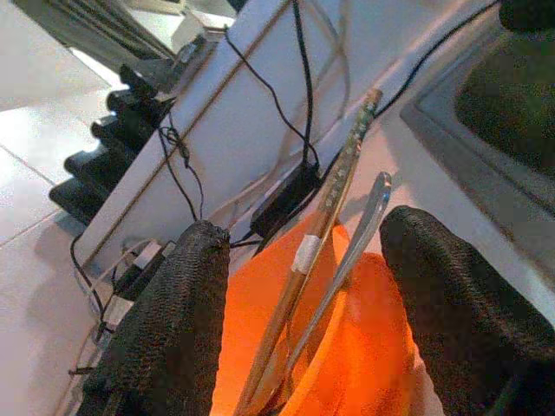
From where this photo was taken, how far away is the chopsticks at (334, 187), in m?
0.203

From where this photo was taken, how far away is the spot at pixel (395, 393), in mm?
156

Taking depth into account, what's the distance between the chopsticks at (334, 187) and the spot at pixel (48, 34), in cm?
134.5

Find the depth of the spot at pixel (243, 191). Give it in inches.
22.6

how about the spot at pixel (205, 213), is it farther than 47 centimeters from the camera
yes

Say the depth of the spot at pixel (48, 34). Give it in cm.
113.1

